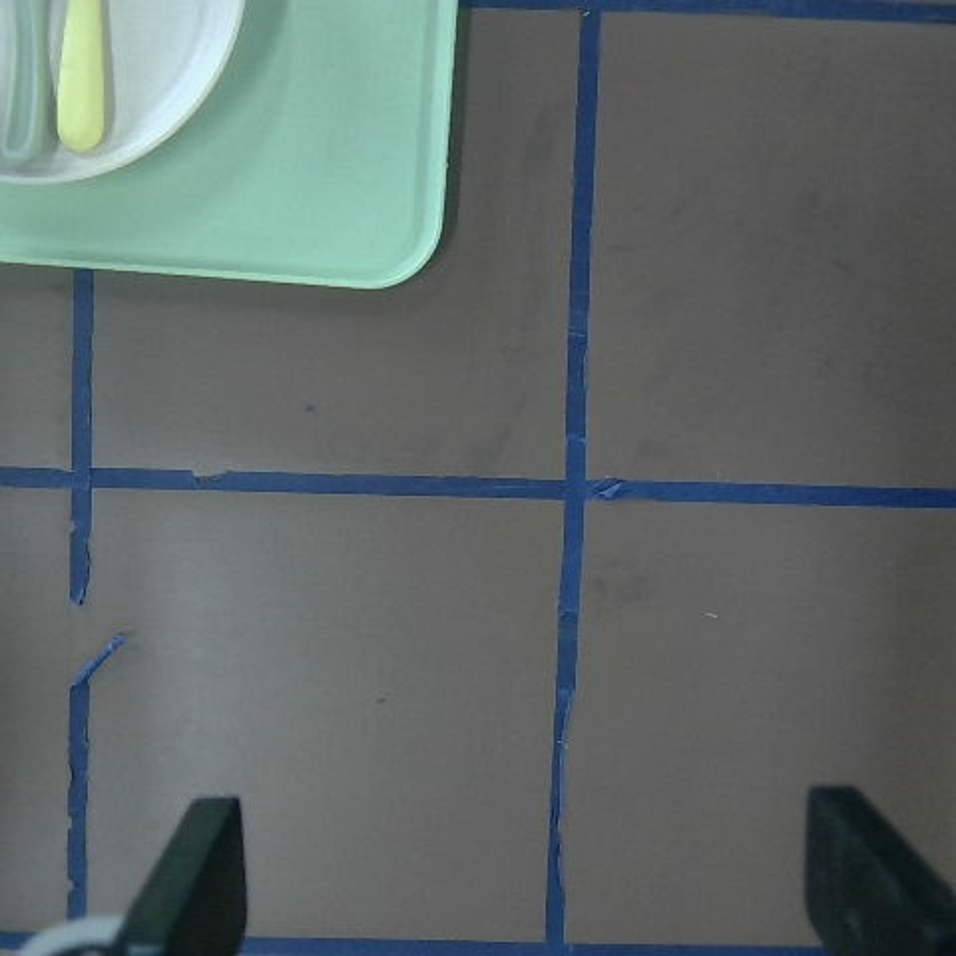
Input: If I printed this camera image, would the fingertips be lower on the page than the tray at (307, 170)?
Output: yes
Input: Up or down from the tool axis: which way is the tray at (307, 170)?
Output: up
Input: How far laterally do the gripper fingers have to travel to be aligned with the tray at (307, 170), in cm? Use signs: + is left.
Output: 8.4
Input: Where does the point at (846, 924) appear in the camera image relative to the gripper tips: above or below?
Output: below
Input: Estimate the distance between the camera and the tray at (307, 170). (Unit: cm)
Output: 44.8
